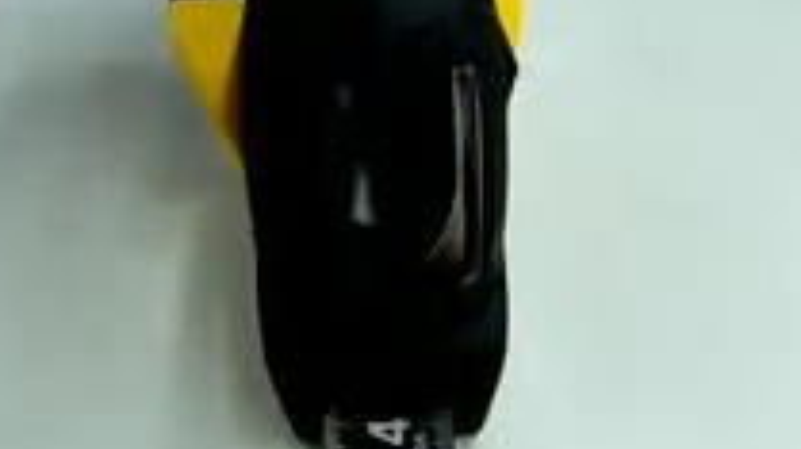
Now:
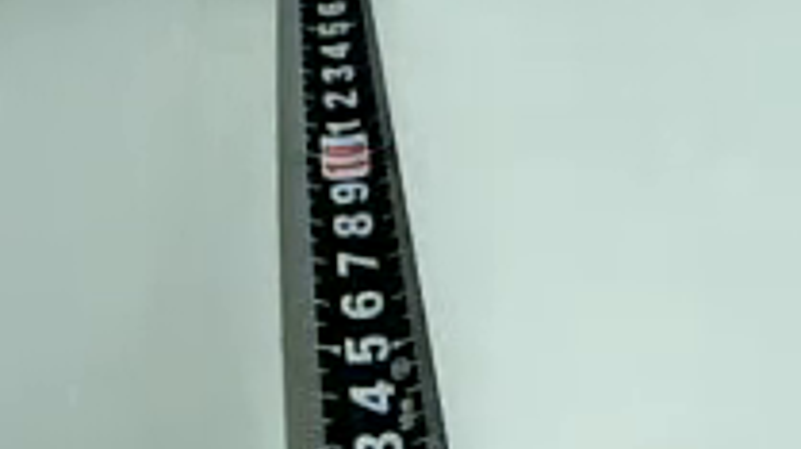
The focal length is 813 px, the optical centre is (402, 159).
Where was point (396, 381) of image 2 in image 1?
moved
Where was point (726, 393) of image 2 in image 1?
out of view
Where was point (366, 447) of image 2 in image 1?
moved
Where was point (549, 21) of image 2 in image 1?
out of view
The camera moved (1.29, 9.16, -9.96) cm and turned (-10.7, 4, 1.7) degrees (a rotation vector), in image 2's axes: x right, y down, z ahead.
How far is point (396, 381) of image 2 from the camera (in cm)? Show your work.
Same point in image 1: it moved, so can't triangulate
Depth by eye ≈ 14.4 cm
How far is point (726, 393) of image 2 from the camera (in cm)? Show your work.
Same point in image 1: out of view, so can't triangulate
Depth by eye ≈ 15.0 cm
